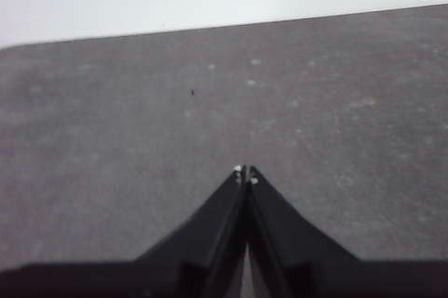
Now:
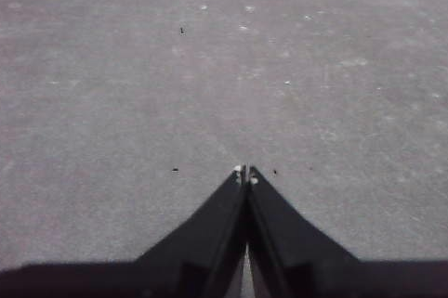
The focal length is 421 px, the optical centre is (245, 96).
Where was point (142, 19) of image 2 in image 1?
[154, 87]
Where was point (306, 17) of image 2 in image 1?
[311, 63]
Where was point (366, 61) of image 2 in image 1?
[374, 100]
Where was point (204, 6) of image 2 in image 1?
[212, 66]
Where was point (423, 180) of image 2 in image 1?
[444, 217]
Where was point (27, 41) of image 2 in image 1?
[49, 122]
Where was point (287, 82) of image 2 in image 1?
[299, 131]
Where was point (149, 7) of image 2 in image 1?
[160, 74]
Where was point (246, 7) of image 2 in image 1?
[253, 62]
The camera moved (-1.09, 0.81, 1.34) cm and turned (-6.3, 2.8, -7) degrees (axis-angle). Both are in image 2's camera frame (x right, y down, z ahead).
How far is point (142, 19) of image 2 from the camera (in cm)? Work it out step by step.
Same point in image 1: (154, 87)
Lens distortion: small
With the camera's turn undone = (154, 87) rotated by (6.3, -2.8, 7) degrees = (136, 28)
Shift in y = 28 - 19 = 9 px, too small to triangulate
Depth by eye ~ 54.4 cm
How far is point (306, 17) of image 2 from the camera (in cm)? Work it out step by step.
Same point in image 1: (311, 63)
Lens distortion: small
With the camera's turn undone = (311, 63) rotated by (6.3, -2.8, 7) degrees = (297, 23)
Shift in x = 297 - 306 = -9 px, too small to triangulate
Depth by eye ~ 59.7 cm
